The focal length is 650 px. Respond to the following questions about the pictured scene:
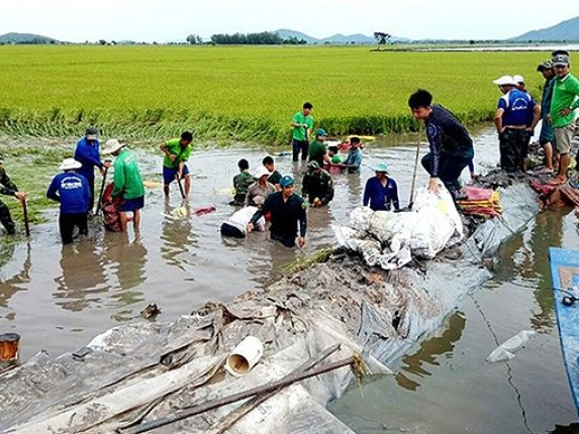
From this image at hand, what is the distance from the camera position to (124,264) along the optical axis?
24.1ft

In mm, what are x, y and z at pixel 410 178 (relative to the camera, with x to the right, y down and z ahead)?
(2280, -731, 12152)

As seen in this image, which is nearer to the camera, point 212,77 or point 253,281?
point 253,281

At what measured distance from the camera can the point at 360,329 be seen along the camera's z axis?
4989 millimetres

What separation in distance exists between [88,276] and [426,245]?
11.8ft

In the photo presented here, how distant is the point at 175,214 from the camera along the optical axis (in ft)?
30.9

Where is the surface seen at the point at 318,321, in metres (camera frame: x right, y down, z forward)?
(0.21, 0.76, 4.67)

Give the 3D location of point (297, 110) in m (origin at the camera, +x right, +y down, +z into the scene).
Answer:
(0.23, -3.08, 18.67)

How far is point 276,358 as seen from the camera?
405cm

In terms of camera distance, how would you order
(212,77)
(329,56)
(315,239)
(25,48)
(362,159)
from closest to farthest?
1. (315,239)
2. (362,159)
3. (212,77)
4. (329,56)
5. (25,48)

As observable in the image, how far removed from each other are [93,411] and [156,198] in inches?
288

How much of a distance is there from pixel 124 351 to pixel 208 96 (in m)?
18.4

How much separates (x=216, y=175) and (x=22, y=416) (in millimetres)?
8939

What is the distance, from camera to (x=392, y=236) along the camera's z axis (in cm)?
637

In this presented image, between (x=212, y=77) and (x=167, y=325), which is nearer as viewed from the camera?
(x=167, y=325)

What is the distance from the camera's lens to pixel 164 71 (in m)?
36.9

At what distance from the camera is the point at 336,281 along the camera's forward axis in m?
5.67

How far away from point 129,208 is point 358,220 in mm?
3258

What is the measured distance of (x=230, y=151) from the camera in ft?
48.0

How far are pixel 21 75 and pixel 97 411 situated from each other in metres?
30.7

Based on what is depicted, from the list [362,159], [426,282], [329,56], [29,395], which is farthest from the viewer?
[329,56]

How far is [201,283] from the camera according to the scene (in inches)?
267

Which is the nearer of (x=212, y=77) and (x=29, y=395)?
(x=29, y=395)
